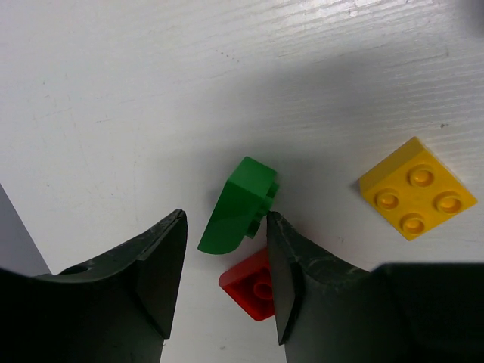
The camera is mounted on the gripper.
Prompt: Turning the camera which way, right or left, would succeed in moving the yellow brick @ (411, 188) toward the centre of the frame?
Response: right

Prompt: Suppose the yellow brick @ (411, 188) stays put and the gripper edges right from the camera's view. Does the gap between them shrink?
Response: yes

